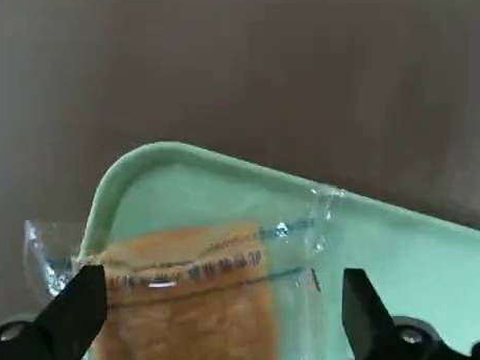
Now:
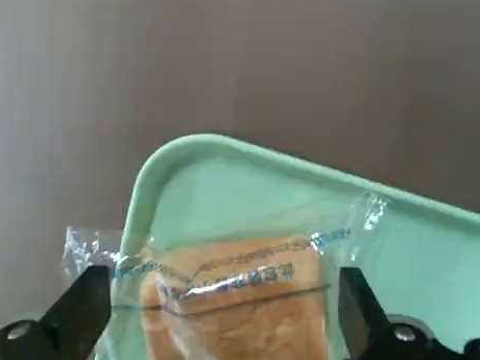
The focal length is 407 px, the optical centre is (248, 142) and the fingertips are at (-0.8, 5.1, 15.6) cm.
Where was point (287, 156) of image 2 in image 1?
[245, 161]
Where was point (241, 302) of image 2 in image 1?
[195, 291]
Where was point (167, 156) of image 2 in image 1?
[131, 161]
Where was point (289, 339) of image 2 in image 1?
[241, 325]
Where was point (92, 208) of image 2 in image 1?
[48, 207]
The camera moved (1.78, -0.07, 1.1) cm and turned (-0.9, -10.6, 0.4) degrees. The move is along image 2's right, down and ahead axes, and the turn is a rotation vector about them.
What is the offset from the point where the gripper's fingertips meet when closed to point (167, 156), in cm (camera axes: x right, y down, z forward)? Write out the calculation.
Same point in image 1: (131, 161)
Lens distortion: small
With the camera's turn undone = (131, 161) rotated by (0.9, 10.6, -0.4) degrees = (209, 155)
Disparity in x = 209 - 167 = 42 px
Pixels from centre = 209 - 248 = -39 px
Depth = (focal length * move right - pixels from centre * move ahead) / disparity = (407 * 1.78 - (-39) * 1.1) / 42 = (724.46 - (-42.9)) / 42 = 767.36 / 42 = 18.3 cm
Right of the camera = (x - centre x) * depth / focal length = (167 - 248) * 18.3 / 407 = -3.6 cm
Down from the camera = (y - centre y) * depth / focal length = (156 - 142) * 18.3 / 407 = 0.6 cm
From the fingertips = (right, down, depth) - fingertips = (-3.6, 0.6, 18.3) - (-0.8, 5.1, 15.6) = (-2.8, -4.5, 2.7) cm
Is that point where the fingertips would close? no
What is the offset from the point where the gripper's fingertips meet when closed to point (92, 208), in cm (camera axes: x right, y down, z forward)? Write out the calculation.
Same point in image 1: (48, 207)
Lens distortion: small
With the camera's turn undone = (48, 207) rotated by (0.9, 10.6, -0.4) degrees = (135, 197)
Disparity in x = 135 - 92 = 43 px
Pixels from centre = 135 - 248 = -113 px
Depth = (focal length * move right - pixels from centre * move ahead) / disparity = (407 * 1.78 - (-113) * 1.1) / 43 = (724.46 - (-124.3)) / 43 = 848.76 / 43 = 19.7 cm
Right of the camera = (x - centre x) * depth / focal length = (92 - 248) * 19.7 / 407 = -7.6 cm
Down from the camera = (y - centre y) * depth / focal length = (208 - 142) * 19.7 / 407 = 3.2 cm
From the fingertips = (right, down, depth) - fingertips = (-7.6, 3.2, 19.7) - (-0.8, 5.1, 15.6) = (-6.8, -1.9, 4.1) cm
Is that point where the fingertips would close? no
